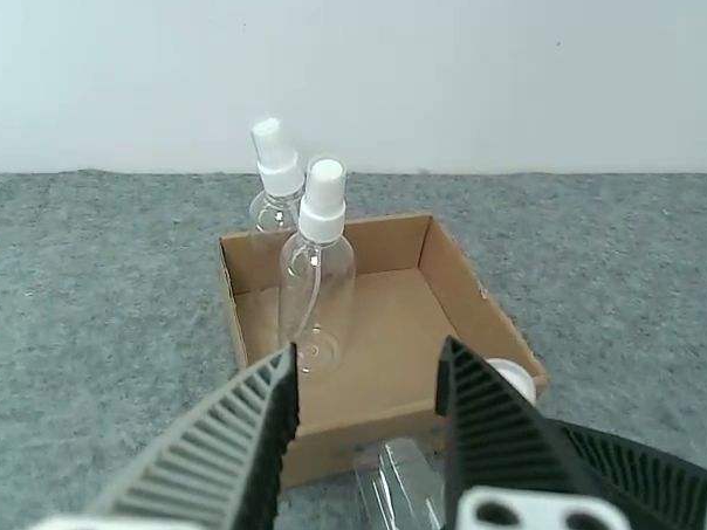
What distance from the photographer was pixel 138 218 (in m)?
0.435

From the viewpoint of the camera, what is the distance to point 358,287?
40.1 cm

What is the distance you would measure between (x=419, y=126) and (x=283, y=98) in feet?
0.437

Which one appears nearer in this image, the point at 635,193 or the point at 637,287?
the point at 637,287

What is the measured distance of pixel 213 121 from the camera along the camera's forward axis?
1.527 ft

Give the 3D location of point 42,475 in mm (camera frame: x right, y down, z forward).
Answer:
(-161, 109, 273)

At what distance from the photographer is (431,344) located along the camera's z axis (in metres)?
0.368

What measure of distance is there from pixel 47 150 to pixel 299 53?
0.230 meters

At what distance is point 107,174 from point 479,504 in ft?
1.557

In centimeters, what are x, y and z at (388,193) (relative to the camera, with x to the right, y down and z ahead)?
(3.3, -6.8, 50.5)

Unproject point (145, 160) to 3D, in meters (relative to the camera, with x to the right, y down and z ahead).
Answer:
(-0.187, -0.094, 0.479)

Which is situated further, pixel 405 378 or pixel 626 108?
pixel 626 108

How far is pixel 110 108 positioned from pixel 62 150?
0.060 metres

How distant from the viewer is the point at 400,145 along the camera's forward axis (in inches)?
20.48

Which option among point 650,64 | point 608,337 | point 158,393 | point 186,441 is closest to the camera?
point 186,441

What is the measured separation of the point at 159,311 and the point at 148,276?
37 millimetres

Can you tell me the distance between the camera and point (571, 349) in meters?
0.384

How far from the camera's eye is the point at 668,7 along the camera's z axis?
18.57 inches

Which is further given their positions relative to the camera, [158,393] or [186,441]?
[158,393]

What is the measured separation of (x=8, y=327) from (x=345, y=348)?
0.711 ft

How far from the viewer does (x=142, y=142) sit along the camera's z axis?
46.7cm

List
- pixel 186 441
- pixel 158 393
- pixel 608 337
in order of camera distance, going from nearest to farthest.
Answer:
1. pixel 186 441
2. pixel 158 393
3. pixel 608 337

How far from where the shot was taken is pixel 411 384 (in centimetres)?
34.1
